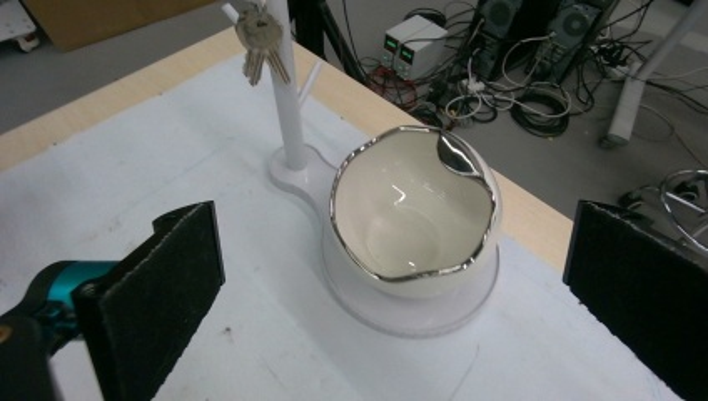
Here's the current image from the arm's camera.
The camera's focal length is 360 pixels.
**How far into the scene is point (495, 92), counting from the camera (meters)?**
Roughly 1.460 m.

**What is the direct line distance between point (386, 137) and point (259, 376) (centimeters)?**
Roughly 21.6 cm.

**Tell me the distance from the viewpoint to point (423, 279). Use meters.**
Roughly 0.243 m.

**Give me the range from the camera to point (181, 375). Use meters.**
Roughly 0.283 m.

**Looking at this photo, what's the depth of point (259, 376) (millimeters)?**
Roughly 284 mm.

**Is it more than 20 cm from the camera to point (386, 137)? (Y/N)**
Y.

